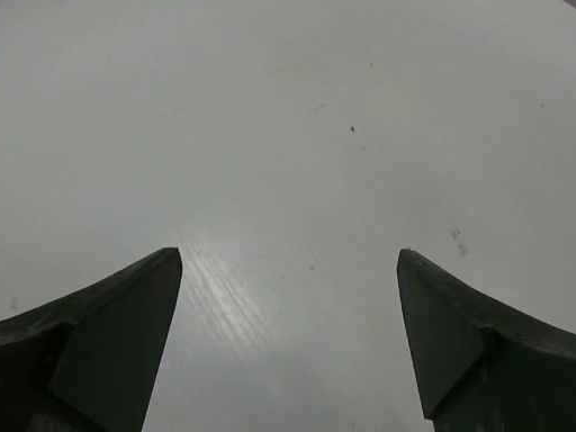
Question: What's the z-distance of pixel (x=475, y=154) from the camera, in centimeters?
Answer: Pixel (x=475, y=154) sits about 37.4 centimeters away.

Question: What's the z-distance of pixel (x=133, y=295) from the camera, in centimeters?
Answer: Pixel (x=133, y=295) sits about 11.3 centimeters away.

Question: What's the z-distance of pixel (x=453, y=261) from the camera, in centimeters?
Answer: Pixel (x=453, y=261) sits about 32.7 centimeters away.

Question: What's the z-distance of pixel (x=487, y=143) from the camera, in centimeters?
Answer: Pixel (x=487, y=143) sits about 37.9 centimeters away.

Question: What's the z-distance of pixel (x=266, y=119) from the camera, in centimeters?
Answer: Pixel (x=266, y=119) sits about 40.6 centimeters away.

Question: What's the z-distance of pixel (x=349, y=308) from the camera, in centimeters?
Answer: Pixel (x=349, y=308) sits about 31.4 centimeters away.

